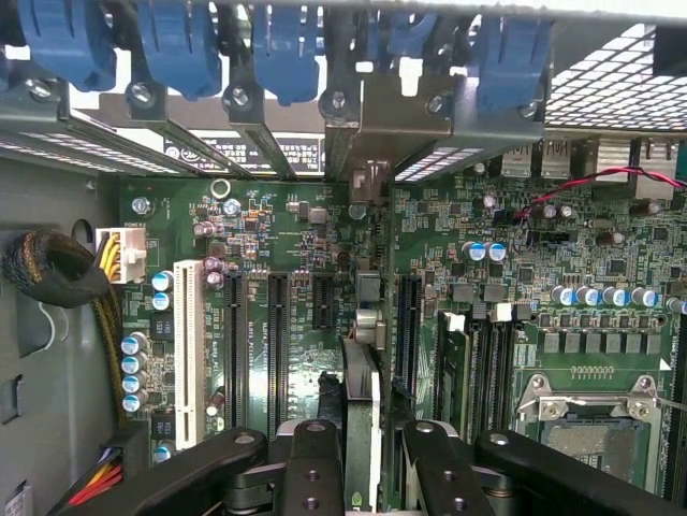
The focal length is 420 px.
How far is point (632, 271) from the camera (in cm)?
20.7
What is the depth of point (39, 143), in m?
0.112
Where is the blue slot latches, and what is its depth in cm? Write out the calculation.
Pixel: (286, 48)
Opposite edges: (254, 57), (314, 54)
Size in pixels = √((314 − 254)² + (57 − 54)²) = 60 px
True size ≈ 1.1 cm
Distance from the camera = focal length × true size ÷ size in pixels = 420 × 1.1 ÷ 60 = 7.7 cm
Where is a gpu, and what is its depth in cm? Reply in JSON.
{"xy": [362, 425], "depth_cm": 12.7}
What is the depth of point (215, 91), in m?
0.082
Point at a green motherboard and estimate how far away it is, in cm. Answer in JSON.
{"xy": [322, 226], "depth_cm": 19.9}
